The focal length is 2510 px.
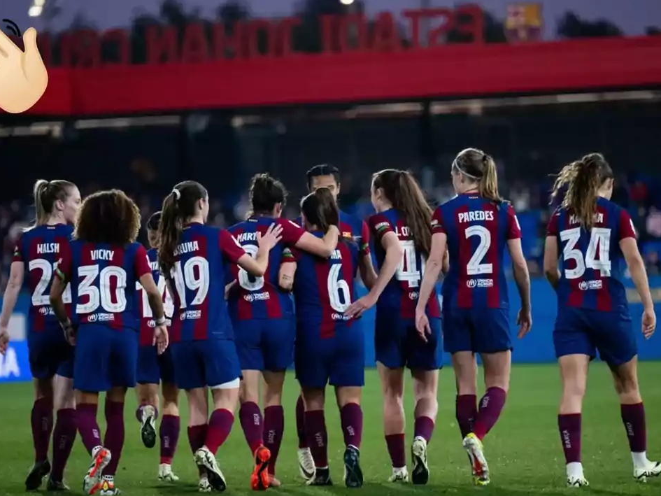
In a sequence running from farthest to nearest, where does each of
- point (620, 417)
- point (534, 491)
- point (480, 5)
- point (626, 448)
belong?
point (480, 5) > point (620, 417) > point (626, 448) > point (534, 491)

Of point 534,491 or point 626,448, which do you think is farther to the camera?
point 626,448

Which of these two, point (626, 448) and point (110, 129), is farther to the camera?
point (110, 129)

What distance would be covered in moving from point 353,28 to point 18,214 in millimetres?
8801

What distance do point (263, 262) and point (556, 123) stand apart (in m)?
44.7

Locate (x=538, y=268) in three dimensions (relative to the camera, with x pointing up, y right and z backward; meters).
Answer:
(-0.41, 4.24, -51.09)

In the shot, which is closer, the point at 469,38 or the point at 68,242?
the point at 68,242

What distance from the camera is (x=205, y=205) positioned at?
54.6 ft

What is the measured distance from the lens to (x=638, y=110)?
2364 inches

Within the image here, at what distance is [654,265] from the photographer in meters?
48.5

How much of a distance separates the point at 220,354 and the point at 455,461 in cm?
393

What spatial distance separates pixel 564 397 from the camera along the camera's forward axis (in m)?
16.1

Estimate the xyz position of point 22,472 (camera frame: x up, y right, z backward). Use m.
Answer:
(-1.76, -2.41, -19.63)

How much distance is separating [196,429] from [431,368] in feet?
5.45

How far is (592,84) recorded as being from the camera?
53.6 m

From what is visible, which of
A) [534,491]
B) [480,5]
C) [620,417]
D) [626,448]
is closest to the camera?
[534,491]

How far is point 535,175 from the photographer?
2324 inches

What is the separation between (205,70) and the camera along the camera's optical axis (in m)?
55.4

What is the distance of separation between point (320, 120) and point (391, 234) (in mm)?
44178

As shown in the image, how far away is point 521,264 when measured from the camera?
645 inches

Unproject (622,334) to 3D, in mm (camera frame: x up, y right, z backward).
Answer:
(-553, 1875, -16153)

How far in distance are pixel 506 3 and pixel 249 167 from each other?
8.06 m

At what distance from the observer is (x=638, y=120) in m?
60.4
